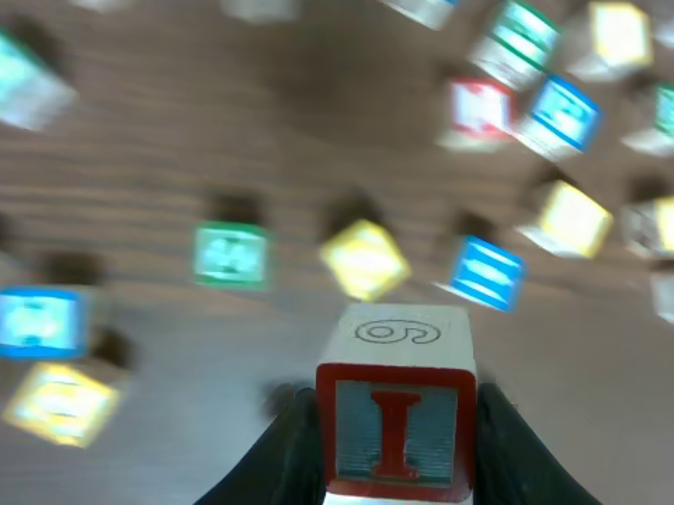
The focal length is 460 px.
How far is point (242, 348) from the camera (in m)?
0.246
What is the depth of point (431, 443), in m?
0.085
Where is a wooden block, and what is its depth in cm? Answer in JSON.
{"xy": [362, 257], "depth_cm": 23.0}
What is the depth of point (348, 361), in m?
0.087
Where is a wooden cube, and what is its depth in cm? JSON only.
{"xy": [513, 51], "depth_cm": 24.9}
